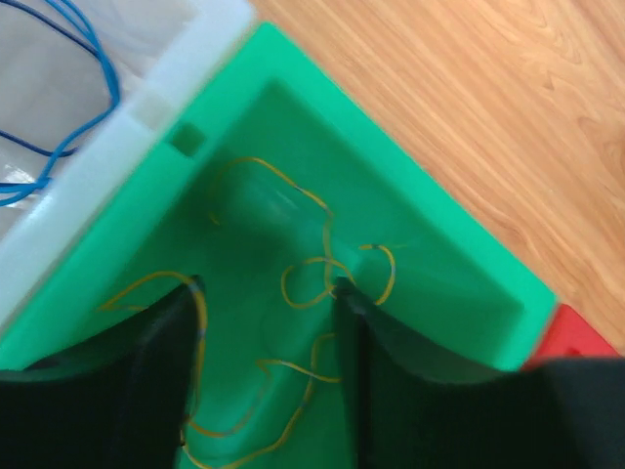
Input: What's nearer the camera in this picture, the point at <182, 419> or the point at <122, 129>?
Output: The point at <122, 129>.
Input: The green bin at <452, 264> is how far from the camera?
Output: 0.135 metres.
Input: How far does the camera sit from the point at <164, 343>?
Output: 0.093 metres.
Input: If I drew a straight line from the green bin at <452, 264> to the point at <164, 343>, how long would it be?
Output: 0.090 metres.
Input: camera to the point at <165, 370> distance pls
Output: 0.094 metres.
